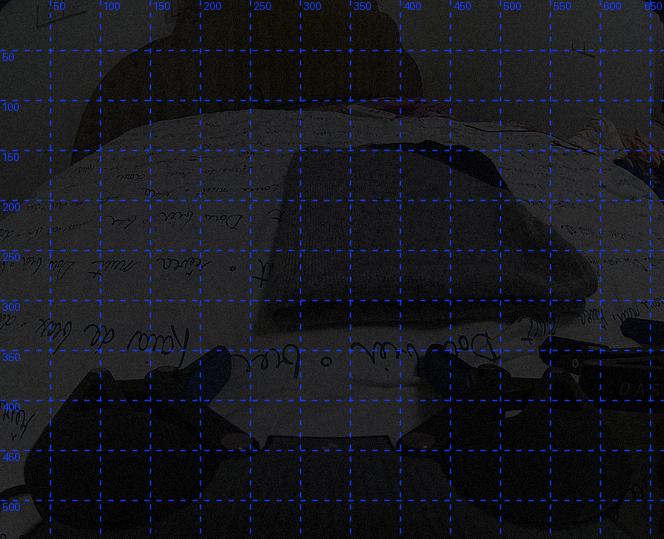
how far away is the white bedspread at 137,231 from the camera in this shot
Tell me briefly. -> About 221 millimetres from the camera.
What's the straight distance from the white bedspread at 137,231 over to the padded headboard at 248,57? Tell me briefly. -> Roughly 1021 millimetres.
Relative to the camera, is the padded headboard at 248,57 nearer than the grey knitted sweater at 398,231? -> Nope.
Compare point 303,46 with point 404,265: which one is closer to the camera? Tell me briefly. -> Closer: point 404,265
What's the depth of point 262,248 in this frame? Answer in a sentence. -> I'd estimate 207 millimetres.
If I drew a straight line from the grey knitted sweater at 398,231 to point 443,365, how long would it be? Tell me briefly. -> 105 millimetres or so.
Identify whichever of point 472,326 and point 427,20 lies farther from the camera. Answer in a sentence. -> It would be point 427,20.
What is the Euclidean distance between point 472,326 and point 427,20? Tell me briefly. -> Around 2410 millimetres.
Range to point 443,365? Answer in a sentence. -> It's 117 millimetres away.
